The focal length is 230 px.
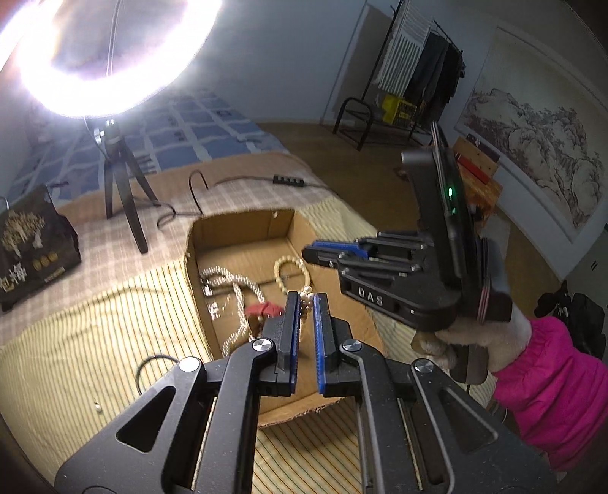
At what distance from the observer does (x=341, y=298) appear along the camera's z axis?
300mm

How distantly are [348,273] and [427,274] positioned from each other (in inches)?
2.24

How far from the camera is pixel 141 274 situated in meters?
0.279

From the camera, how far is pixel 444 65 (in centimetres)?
141.5

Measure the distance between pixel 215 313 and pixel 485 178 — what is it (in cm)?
195.4

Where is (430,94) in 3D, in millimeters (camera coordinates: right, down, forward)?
(1182, -1357, 1646)

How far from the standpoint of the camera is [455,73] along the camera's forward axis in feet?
5.034

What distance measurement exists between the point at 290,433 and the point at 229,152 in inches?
25.13

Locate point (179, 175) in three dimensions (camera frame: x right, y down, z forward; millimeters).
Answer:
(-277, -141, 454)

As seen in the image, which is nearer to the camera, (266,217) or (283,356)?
(283,356)

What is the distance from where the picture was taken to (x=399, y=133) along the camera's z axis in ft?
8.422

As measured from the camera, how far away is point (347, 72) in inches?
68.60

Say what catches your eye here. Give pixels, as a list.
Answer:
- bead strand (306,298)

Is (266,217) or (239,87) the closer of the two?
(266,217)

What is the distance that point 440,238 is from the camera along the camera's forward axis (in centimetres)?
11.4

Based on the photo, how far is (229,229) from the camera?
334 mm

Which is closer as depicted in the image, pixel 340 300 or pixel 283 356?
pixel 283 356

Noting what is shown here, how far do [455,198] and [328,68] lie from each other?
6.962ft
